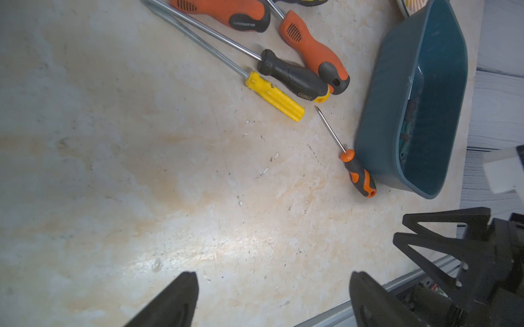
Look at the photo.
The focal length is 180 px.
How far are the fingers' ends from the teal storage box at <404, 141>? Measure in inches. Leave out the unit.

13.4

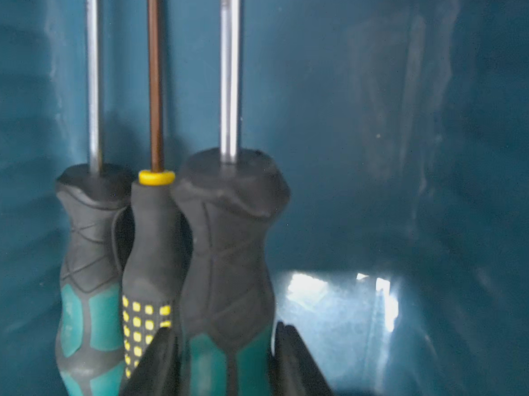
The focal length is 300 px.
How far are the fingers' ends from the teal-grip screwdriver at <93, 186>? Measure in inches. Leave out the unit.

2.6

